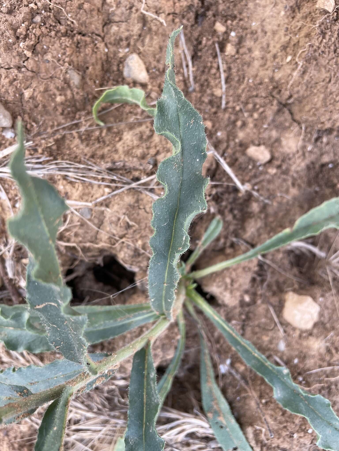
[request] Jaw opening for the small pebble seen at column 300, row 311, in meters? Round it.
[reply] It's about 0.02 m across.
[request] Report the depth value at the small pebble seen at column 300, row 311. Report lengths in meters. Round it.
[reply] 0.24 m or so.
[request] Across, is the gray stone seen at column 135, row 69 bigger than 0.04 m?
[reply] No.
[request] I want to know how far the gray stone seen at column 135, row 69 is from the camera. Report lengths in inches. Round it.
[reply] The depth is 9 in.
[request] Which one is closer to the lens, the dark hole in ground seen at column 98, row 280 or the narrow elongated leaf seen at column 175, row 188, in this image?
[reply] The narrow elongated leaf is the nearer one.
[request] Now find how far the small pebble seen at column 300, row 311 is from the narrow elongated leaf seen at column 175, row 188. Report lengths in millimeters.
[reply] It's about 125 mm.
